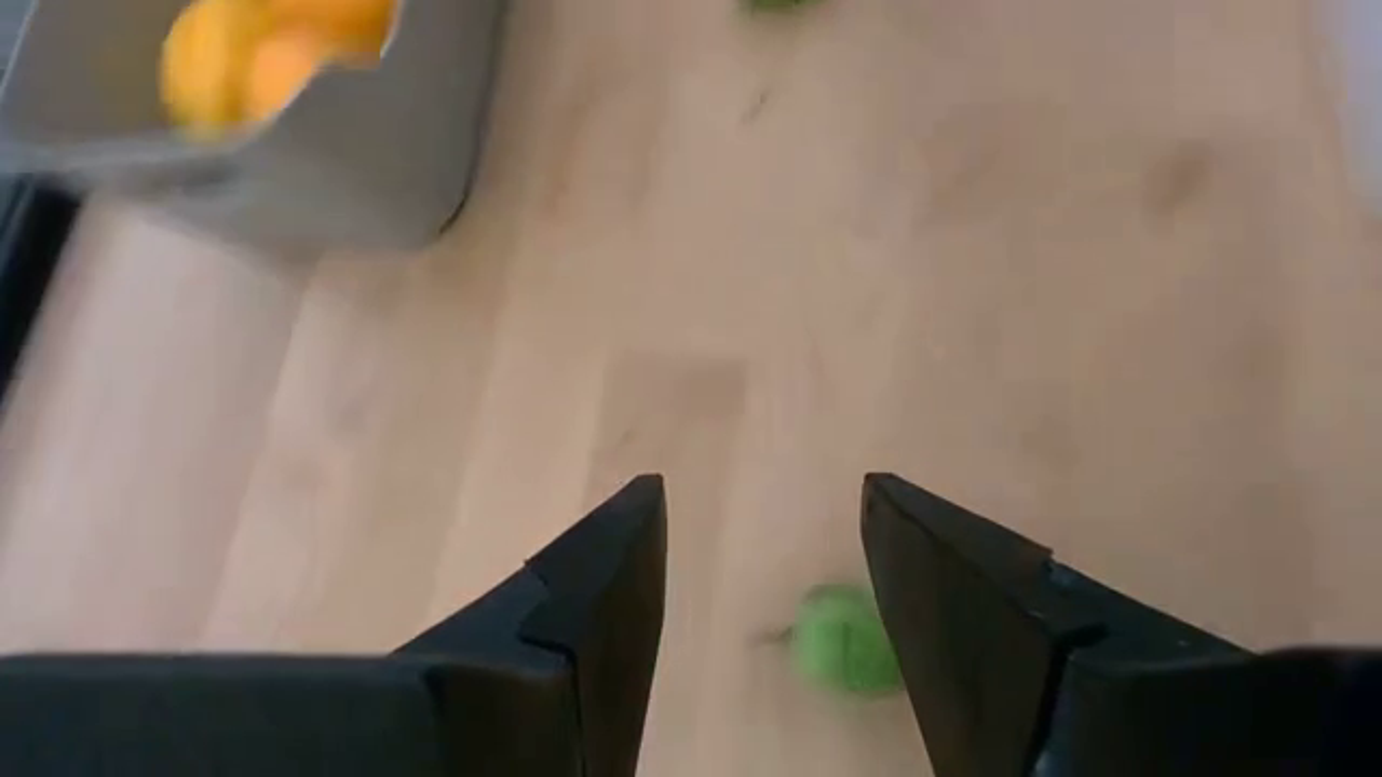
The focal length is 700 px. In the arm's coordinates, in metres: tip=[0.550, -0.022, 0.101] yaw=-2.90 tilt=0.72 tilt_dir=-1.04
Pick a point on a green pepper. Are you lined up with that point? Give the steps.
Green pepper: pixel (841, 639)
Spot straight below the gripper: (818, 575)
Offset right in the image: about 0.006 m
Offset up in the image: about -0.017 m
Image right, in the arm's axes = (cos(yaw), sin(yaw)) = (cos(-2.90), sin(-2.90)) = (-0.971, -0.239)
Image up, in the arm's axes = (-sin(yaw), cos(yaw)) = (0.239, -0.971)
Move = offset right * image right + offset up * image up = 0.006 * (-0.971, -0.239) + (-0.017) * (0.239, -0.971) = (-0.010, 0.015) m
Target = tip + move = (0.550, -0.022) + (-0.010, 0.015) = (0.540, -0.007) m
Length of the move = sqrt((-0.010)^2 + 0.015^2) = 0.018 m
Lined up (within 0.02 m)? 0.018 < 0.02, so yes
